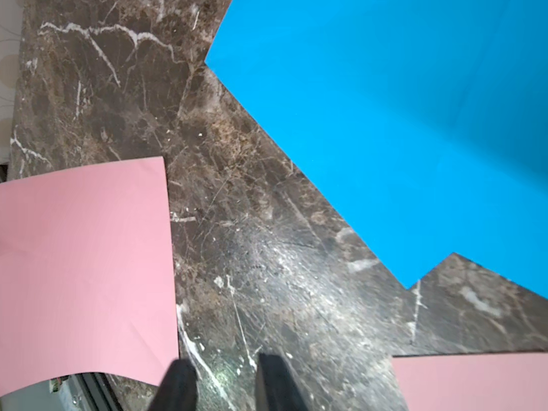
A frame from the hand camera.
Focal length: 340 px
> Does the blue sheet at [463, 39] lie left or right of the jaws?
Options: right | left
right
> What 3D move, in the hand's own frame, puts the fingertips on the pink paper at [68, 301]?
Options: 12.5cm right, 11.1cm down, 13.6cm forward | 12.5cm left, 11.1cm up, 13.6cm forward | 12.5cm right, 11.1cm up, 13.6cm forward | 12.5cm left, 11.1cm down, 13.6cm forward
12.5cm left, 11.1cm down, 13.6cm forward
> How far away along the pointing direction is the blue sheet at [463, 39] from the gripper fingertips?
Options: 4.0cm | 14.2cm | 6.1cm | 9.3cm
9.3cm
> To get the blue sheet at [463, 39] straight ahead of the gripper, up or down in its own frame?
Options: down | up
up
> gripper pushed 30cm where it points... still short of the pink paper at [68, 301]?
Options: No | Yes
No
